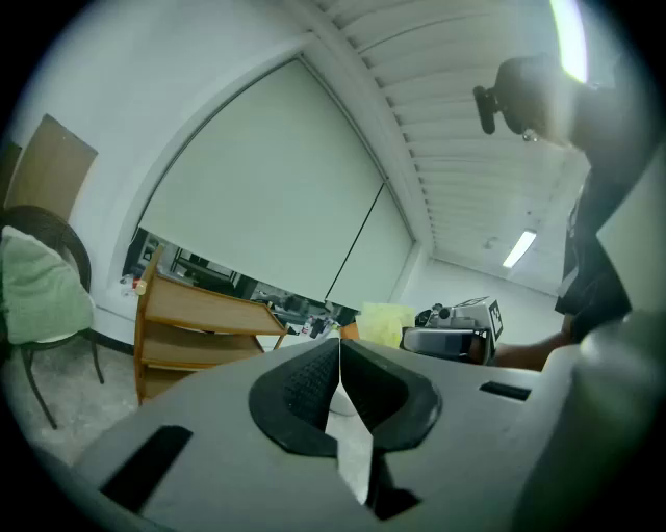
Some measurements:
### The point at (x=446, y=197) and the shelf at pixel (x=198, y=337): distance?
3.18 metres

